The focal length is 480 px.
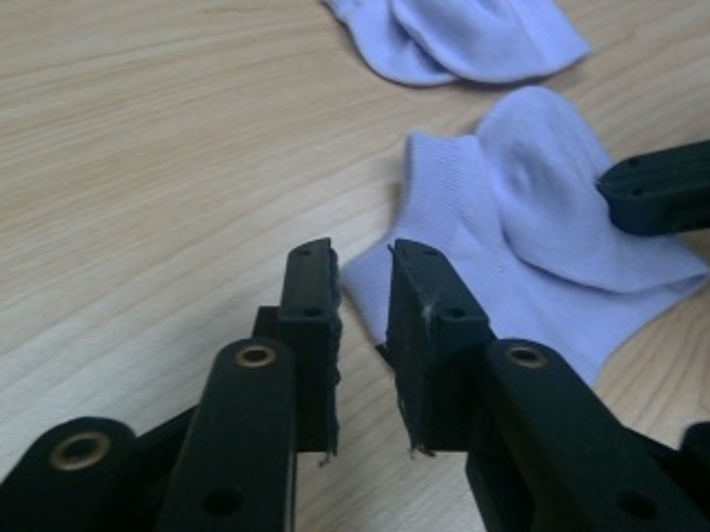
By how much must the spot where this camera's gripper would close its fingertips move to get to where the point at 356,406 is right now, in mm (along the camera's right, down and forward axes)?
(-1, 31, 14)

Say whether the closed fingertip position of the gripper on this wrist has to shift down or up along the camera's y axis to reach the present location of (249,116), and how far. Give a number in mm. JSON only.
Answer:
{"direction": "up", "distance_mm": 60}

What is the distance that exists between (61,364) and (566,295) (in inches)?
5.75

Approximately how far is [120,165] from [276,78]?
0.069 m

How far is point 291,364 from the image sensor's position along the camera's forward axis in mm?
68

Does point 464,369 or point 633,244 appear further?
point 633,244

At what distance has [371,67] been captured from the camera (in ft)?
0.637

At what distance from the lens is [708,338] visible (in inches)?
6.42

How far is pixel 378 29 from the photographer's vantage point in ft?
0.657

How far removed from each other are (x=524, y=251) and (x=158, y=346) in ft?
0.375

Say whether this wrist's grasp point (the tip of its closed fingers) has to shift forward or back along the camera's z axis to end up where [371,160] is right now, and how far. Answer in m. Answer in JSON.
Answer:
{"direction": "forward", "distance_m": 0.058}

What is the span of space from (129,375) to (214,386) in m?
0.067

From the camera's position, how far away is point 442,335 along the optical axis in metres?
0.072

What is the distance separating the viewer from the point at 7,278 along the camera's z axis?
4.82 inches

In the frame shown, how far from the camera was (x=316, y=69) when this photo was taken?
0.623 ft

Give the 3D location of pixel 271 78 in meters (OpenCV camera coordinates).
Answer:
(-0.032, -0.072, 0.182)

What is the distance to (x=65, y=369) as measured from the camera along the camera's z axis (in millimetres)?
115

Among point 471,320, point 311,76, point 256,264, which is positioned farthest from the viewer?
point 311,76

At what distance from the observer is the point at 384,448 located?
0.402 feet

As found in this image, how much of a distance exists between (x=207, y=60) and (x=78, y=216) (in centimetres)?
8.2

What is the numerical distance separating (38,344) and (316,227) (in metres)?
0.084

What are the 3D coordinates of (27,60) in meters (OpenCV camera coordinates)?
(-0.118, -0.074, 0.162)

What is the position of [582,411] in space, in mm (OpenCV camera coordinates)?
(27, 17, 59)

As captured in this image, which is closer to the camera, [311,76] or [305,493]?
[305,493]

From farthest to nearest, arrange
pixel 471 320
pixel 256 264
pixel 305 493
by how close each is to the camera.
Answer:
pixel 256 264
pixel 305 493
pixel 471 320

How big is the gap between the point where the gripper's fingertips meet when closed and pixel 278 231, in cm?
4.6
